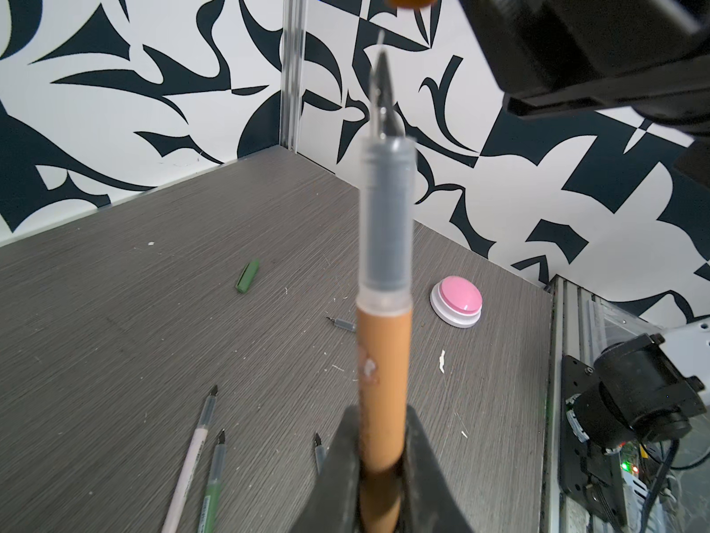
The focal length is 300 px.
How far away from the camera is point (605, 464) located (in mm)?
348

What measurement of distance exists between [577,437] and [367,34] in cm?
72.6

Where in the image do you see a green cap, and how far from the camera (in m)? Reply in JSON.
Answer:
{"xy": [248, 276], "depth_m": 0.455}

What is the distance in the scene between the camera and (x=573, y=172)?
0.507 metres

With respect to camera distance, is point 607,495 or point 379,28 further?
point 379,28

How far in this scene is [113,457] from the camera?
291 mm

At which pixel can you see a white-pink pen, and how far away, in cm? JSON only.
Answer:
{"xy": [191, 465], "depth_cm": 29.1}

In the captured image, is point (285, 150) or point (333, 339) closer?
point (333, 339)

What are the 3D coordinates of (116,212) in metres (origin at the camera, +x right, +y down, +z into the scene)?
(-0.374, -0.080, 0.498)

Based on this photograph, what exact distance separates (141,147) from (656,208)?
2.932 feet

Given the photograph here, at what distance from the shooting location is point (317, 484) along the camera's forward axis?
66mm

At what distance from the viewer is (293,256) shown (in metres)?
0.509

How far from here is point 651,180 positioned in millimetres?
454

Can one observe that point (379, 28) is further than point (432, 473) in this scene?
Yes

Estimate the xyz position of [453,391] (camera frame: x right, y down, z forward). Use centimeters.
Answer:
(13.4, 15.4, 39.4)

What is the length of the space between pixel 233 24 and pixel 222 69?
0.251ft

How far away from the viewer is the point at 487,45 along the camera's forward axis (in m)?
0.093

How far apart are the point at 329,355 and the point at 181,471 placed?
6.99 inches

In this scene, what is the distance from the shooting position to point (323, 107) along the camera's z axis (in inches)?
28.40

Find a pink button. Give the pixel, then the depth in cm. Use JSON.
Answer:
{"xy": [455, 300], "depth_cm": 46.6}
